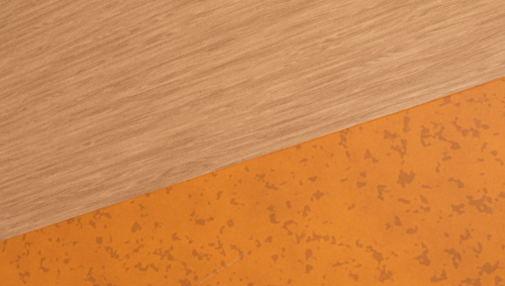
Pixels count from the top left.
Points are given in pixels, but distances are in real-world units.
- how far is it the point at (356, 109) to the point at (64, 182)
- 0.90 m
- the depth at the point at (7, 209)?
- 1.31 m
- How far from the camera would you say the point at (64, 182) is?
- 1.30 m
